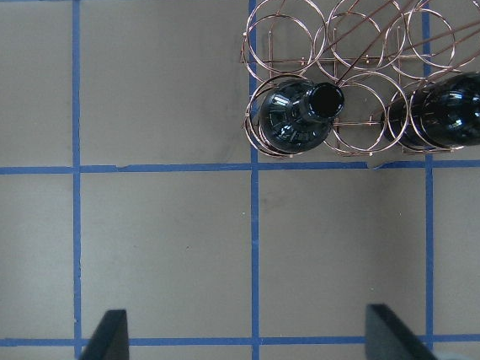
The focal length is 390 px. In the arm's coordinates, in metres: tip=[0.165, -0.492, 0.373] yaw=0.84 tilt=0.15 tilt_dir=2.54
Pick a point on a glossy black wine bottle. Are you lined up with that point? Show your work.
Glossy black wine bottle: pixel (300, 108)
Spot straight below the gripper: (230, 227)
Offset right in the picture ≈ 0.052 m
Offset up in the picture ≈ 0.114 m
Picture right, in the arm's axes = (cos(yaw), sin(yaw)) = (cos(0.84), sin(0.84)) = (0.667, 0.745)
Picture up, in the arm's axes = (-sin(yaw), cos(yaw)) = (-0.745, 0.667)
Move = offset right · picture right + offset up · picture up = 0.052 · (0.667, 0.745) + 0.114 · (-0.745, 0.667) = (-0.050, 0.115) m
Target = tip + move = (0.165, -0.492) + (-0.050, 0.115) = (0.115, -0.377) m
Length of the move = √((-0.050)² + 0.115²) = 0.125 m
Lined up (within 0.02 m)? 0.125 ≥ 0.02, so no
